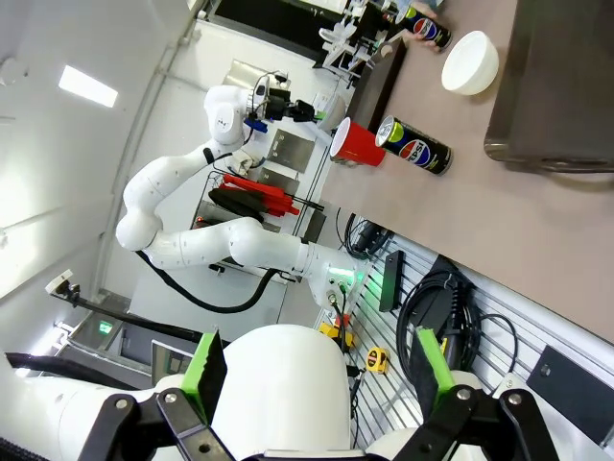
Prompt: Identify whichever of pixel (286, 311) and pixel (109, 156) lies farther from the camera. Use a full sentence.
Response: Between pixel (286, 311) and pixel (109, 156), the one lying at greater depth is pixel (286, 311).

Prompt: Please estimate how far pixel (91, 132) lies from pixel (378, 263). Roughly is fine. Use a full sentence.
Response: Measured in 3D, the distance from pixel (91, 132) to pixel (378, 263) is 3.1 m.

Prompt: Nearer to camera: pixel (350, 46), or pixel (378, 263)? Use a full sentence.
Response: The nearer to the camera, of pixel (350, 46) and pixel (378, 263), is pixel (378, 263).

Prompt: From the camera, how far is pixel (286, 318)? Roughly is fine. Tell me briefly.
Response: Pixel (286, 318) is at a depth of 4.5 m.

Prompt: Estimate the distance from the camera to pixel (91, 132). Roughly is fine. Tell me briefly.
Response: The photo places pixel (91, 132) at a depth of 2.8 m.

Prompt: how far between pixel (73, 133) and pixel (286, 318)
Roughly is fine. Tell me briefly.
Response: Pixel (73, 133) and pixel (286, 318) are 3.3 m apart.

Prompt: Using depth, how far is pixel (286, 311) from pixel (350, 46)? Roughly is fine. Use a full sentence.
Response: The segment joining pixel (286, 311) and pixel (350, 46) has a length of 3.3 m.

